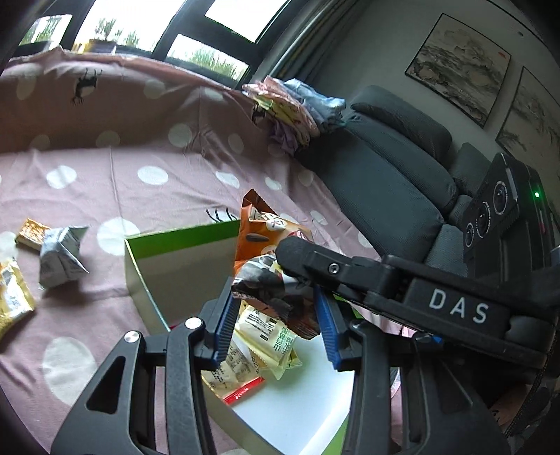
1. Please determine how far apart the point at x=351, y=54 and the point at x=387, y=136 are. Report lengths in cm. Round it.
approx. 76 cm
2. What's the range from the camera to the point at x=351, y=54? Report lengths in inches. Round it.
approx. 41 in
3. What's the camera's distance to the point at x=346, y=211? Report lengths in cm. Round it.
approx. 74 cm
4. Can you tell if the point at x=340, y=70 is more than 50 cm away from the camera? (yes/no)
yes
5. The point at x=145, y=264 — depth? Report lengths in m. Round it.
approx. 0.20 m
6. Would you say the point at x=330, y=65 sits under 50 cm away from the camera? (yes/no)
no
